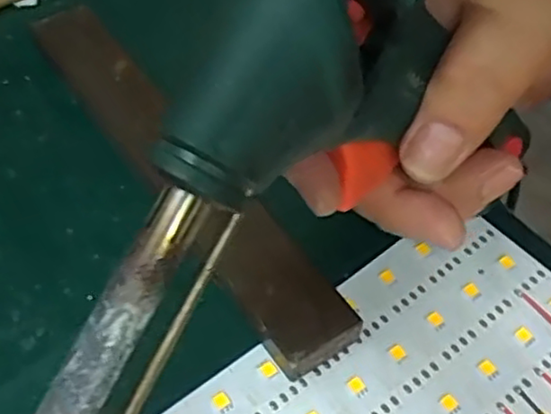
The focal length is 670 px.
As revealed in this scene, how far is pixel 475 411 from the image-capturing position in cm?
22.0

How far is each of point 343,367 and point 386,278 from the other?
0.132ft

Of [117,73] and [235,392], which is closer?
[235,392]

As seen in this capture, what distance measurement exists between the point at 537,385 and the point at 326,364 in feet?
0.233

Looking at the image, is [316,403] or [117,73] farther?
[117,73]

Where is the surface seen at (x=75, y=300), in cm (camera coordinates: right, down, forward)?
(-7.3, 3.4, 24.1)

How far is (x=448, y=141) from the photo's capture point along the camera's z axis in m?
0.185

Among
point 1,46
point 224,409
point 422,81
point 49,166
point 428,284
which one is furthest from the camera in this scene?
point 1,46

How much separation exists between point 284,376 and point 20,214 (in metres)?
0.125

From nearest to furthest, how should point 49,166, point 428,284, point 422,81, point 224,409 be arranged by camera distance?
point 422,81
point 224,409
point 428,284
point 49,166

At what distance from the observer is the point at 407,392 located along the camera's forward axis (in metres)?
0.225

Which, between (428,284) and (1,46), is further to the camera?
(1,46)

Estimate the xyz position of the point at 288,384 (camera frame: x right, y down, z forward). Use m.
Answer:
(0.005, 0.060, 0.224)

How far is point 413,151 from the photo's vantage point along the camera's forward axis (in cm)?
18.8

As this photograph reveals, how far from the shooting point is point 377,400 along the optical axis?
22.2 cm

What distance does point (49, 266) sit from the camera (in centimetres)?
25.1

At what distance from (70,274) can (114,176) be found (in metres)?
0.048

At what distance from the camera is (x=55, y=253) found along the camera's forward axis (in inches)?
10.04

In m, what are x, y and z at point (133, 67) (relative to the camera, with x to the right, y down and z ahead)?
(-0.062, -0.061, 0.297)

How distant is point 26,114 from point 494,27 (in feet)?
0.669

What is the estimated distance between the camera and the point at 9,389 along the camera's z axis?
0.218m

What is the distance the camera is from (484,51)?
18.1cm
